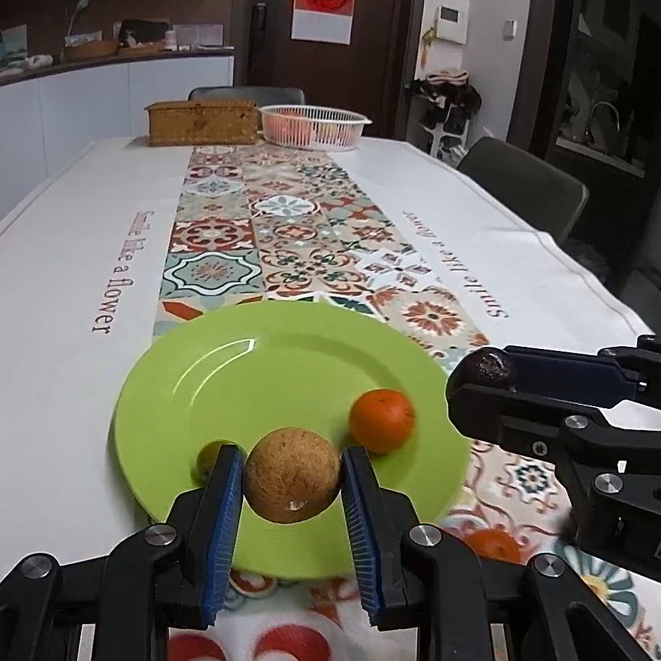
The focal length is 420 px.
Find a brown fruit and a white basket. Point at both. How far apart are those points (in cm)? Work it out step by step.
Brown fruit: pixel (290, 473), depth: about 10.7 cm
White basket: pixel (287, 125), depth: about 85.3 cm
Difference across the image: about 54.2 cm
Depth difference = 85.3 - 10.7 = 74.6 cm
Distance = sqrt(difference across the image^2 + depth difference^2) = sqrt(54.2^2 + 74.6^2) = 92.2 cm
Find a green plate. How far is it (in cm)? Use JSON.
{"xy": [241, 371], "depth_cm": 29.3}
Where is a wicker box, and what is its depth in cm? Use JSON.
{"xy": [180, 123], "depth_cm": 83.0}
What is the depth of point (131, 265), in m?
0.417
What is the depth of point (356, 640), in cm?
16.3
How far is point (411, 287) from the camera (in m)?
0.415
